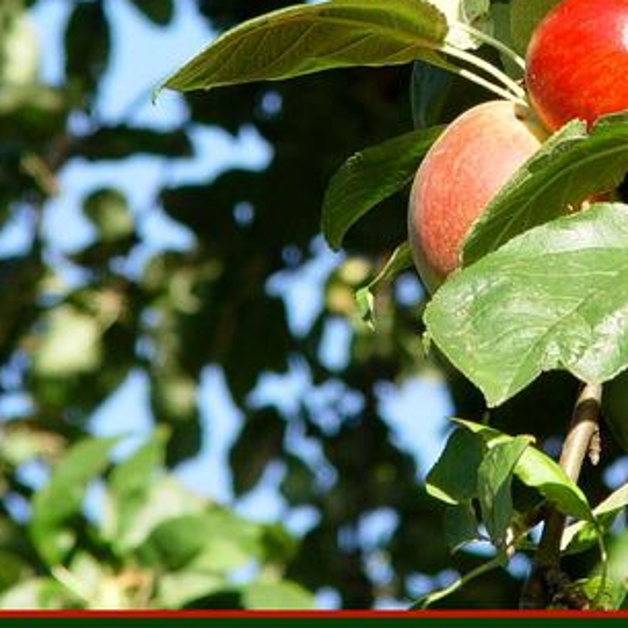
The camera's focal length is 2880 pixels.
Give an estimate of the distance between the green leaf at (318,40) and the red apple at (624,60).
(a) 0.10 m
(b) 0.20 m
(a)
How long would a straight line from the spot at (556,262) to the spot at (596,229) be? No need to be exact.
0.02 m.
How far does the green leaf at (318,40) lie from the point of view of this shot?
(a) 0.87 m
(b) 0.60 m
(a)
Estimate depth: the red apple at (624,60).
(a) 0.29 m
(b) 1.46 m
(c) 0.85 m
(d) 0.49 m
(c)
